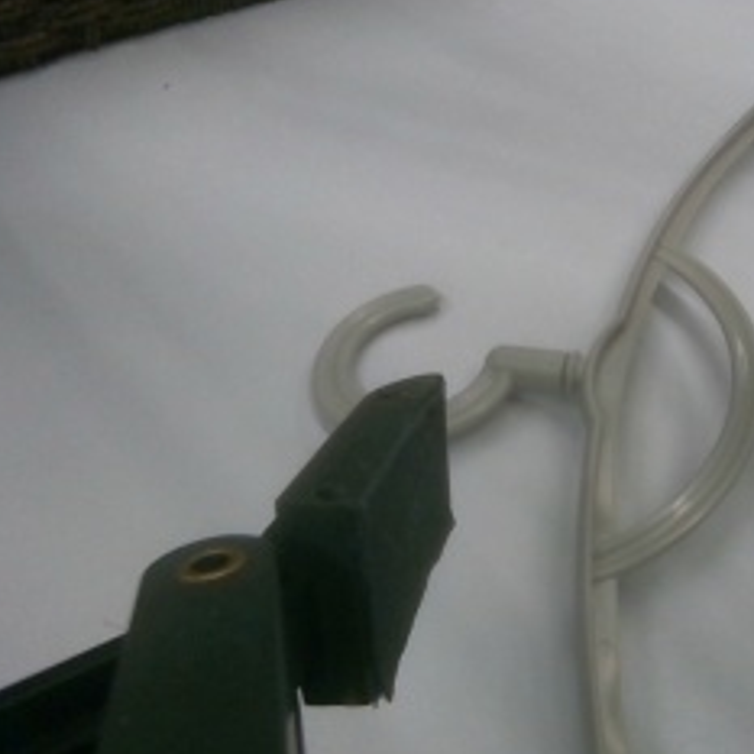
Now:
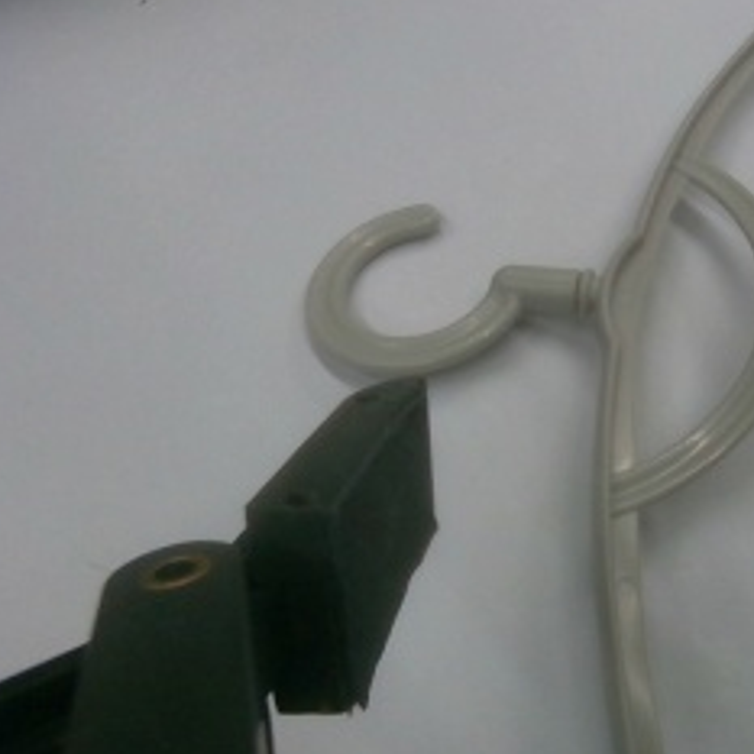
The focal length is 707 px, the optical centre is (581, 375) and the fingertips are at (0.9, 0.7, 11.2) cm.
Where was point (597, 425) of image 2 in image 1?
[580, 496]
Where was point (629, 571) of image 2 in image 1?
[608, 634]
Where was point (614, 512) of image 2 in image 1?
[595, 578]
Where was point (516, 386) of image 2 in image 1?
[506, 459]
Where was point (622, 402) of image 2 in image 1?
[604, 474]
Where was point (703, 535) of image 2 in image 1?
[677, 601]
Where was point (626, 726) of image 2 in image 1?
out of view
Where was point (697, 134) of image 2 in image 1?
[676, 223]
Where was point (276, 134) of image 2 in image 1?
[287, 214]
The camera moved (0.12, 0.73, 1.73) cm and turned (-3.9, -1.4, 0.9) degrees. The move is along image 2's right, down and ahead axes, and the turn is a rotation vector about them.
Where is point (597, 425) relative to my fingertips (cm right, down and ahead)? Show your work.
Match in image 1: (580, 496)
Lens distortion: small
Without the rotation = (580, 496) rotated by (3.9, 1.4, -0.9) degrees = (599, 447)
Disparity in y = 447 - 425 = 22 px
Pixels from centre = 447 - 375 = 72 px
Depth = (focal length × move down - pixels from centre × move ahead) / disparity = (707 × 0.73 - 72 × 1.73) / 22 = (516.11 - 124.56) / 22 = 391.55 / 22 = 17.8 cm
Right of the camera = (x - centre x) × depth / focal length = (597 - 581) × 17.8 / 707 = 0.4 cm
Down from the camera = (y - centre y) × depth / focal length = (425 - 375) × 17.8 / 707 = 1.3 cm
Offset = (right, down, depth) - fingertips = (0.4, 1.3, 17.8) - (0.9, 0.7, 11.2) = (-0.5, 0.6, 6.6) cm
Between the fingers? no
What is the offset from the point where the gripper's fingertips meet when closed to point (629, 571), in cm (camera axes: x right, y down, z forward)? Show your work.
Match in image 1: (608, 634)
Lens distortion: small
Without the rotation = (608, 634) rotated by (3.9, 1.4, -0.9) degrees = (628, 580)
Disparity in y = 580 - 571 = 9 px, too small to triangulate
Depth by eye ≈ 15.6 cm
Right of the camera = (x - centre x) × depth / focal length = (629 - 581) × 15.6 / 707 = 1.1 cm
Down from the camera = (y - centre y) × depth / focal length = (571 - 375) × 15.6 / 707 = 4.3 cm
Offset = (right, down, depth) - fingertips = (1.1, 4.3, 15.6) - (0.9, 0.7, 11.2) = (0.2, 3.6, 4.4) cm
Between the fingers? no
